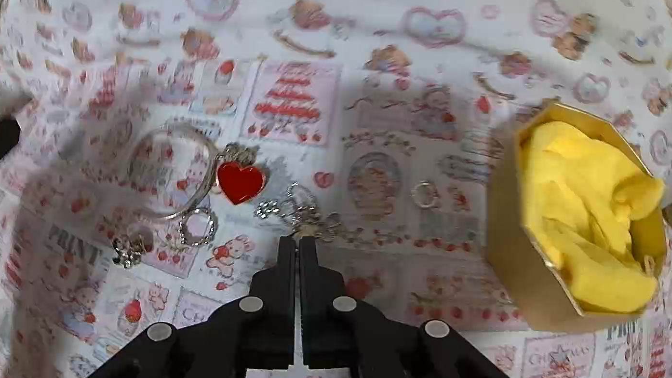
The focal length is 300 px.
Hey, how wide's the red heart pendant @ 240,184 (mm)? 23
